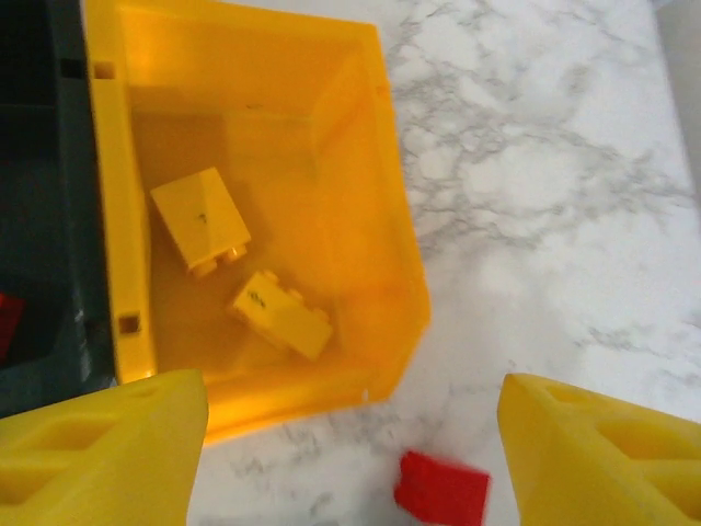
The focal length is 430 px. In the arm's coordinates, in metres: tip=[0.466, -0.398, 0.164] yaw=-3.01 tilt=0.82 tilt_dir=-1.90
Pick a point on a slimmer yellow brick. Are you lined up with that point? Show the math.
Slimmer yellow brick: at (282, 315)
Where the gripper would land if it went straight down: (236, 364)
Offset right in the image ≈ 0.014 m
Offset up in the image ≈ 0.024 m
Image right, in the arm's axes = (cos(yaw), sin(yaw)) = (cos(-3.01), sin(-3.01)) = (-0.991, -0.131)
Image up, in the arm's axes = (-sin(yaw), cos(yaw)) = (0.131, -0.991)
Move = offset right × image right + offset up × image up = 0.014 × (-0.991, -0.131) + 0.024 × (0.131, -0.991) = (-0.011, -0.026) m
Target = tip + move = (0.466, -0.398) + (-0.011, -0.026) = (0.455, -0.424) m
Distance to move = √((-0.011)² + (-0.026)²) = 0.028 m
Lined up (within 0.02 m)? 0.028 ≥ 0.02, so no
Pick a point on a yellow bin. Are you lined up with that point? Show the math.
Yellow bin: at (387, 198)
Where the gripper would land if it went straight down: (236, 364)
Offset right in the image ≈ 0.047 m
Offset up in the image ≈ 0.074 m
Image right, in the arm's axes = (cos(yaw), sin(yaw)) = (cos(-3.01), sin(-3.01)) = (-0.991, -0.131)
Image up, in the arm's axes = (-sin(yaw), cos(yaw)) = (0.131, -0.991)
Move = offset right × image right + offset up × image up = 0.047 × (-0.991, -0.131) + 0.074 × (0.131, -0.991) = (-0.037, -0.079) m
Target = tip + move = (0.466, -0.398) + (-0.037, -0.079) = (0.429, -0.477) m
Distance to move = √((-0.037)² + (-0.079)²) = 0.087 m
Lined up (within 0.02 m)? 0.087 ≥ 0.02, so no
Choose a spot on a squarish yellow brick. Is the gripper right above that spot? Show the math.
Squarish yellow brick: at (199, 219)
Where the gripper would land if it went straight down: (236, 364)
Offset right in the image ≈ -0.027 m
Offset up in the image ≈ 0.066 m
Image right, in the arm's axes = (cos(yaw), sin(yaw)) = (cos(-3.01), sin(-3.01)) = (-0.991, -0.131)
Image up, in the arm's axes = (-sin(yaw), cos(yaw)) = (0.131, -0.991)
Move = offset right × image right + offset up × image up = -0.027 × (-0.991, -0.131) + 0.066 × (0.131, -0.991) = (0.035, -0.062) m
Target = tip + move = (0.466, -0.398) + (0.035, -0.062) = (0.501, -0.460) m
Distance to move = √(0.035² + (-0.062)²) = 0.071 m
Lined up (within 0.02 m)? 0.071 ≥ 0.02, so no
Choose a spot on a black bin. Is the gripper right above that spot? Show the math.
Black bin: at (44, 163)
Where the gripper would land if it went straight down: (236, 364)
Offset right in the image ≈ -0.097 m
Offset up in the image ≈ 0.093 m
Image right, in the arm's axes = (cos(yaw), sin(yaw)) = (cos(-3.01), sin(-3.01)) = (-0.991, -0.131)
Image up, in the arm's axes = (-sin(yaw), cos(yaw)) = (0.131, -0.991)
Move = offset right × image right + offset up × image up = -0.097 × (-0.991, -0.131) + 0.093 × (0.131, -0.991) = (0.108, -0.079) m
Target = tip + move = (0.466, -0.398) + (0.108, -0.079) = (0.574, -0.477) m
Distance to move = √(0.108² + (-0.079)²) = 0.134 m
Lined up (within 0.02 m)? 0.134 ≥ 0.02, so no
